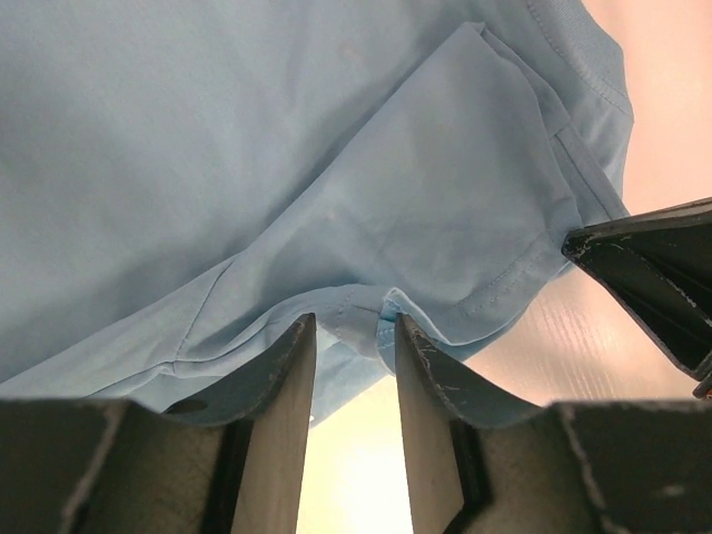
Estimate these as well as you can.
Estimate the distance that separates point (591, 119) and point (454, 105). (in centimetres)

7.5 cm.

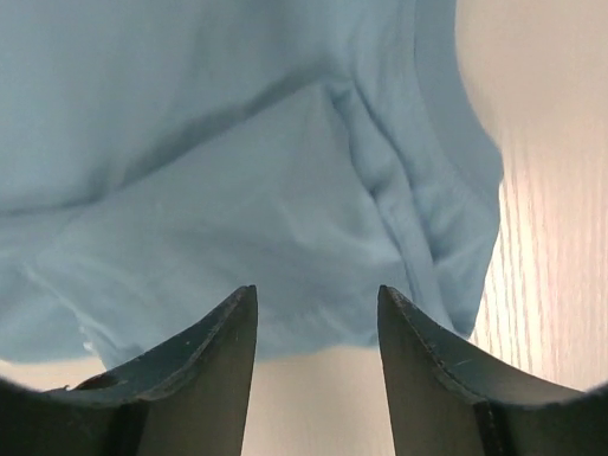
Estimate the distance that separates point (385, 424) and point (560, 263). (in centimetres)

12.6 cm.

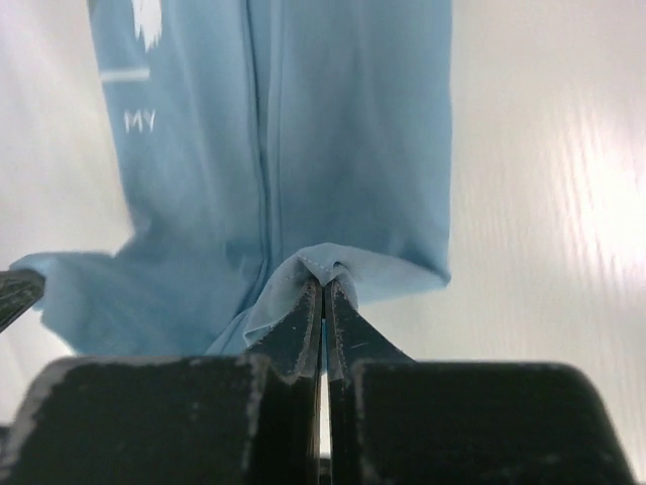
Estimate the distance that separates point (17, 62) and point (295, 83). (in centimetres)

26.9 cm.

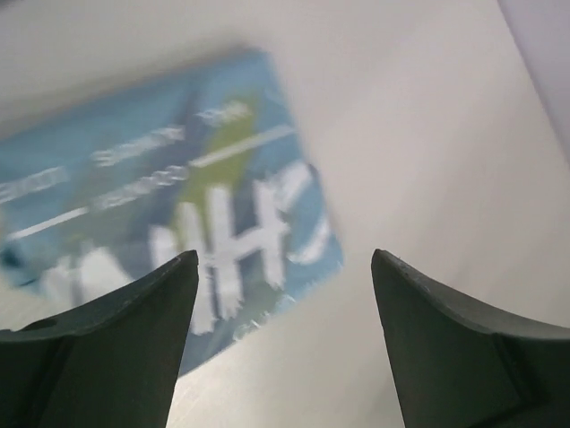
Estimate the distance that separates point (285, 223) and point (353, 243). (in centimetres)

9.8 cm.

